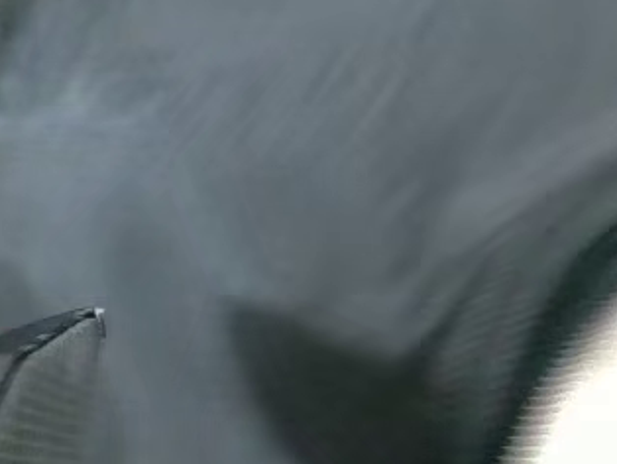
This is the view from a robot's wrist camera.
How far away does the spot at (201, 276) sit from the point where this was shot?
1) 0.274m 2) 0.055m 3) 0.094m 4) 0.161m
4)
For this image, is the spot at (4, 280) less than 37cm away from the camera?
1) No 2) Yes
2)
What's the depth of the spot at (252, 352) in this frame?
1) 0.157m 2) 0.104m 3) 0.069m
1)
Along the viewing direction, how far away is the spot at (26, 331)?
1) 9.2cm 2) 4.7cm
1)
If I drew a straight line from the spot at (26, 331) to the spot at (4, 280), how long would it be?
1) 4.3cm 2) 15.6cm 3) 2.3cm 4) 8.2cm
4)
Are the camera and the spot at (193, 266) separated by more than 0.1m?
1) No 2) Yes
2)
